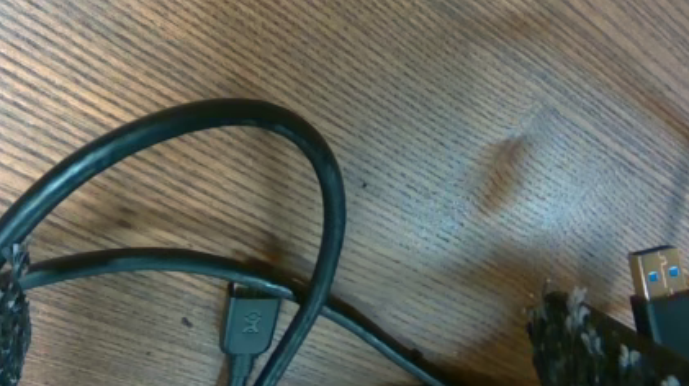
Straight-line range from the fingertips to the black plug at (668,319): 163mm.
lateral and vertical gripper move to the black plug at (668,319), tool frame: 133mm to the right / 69mm down.
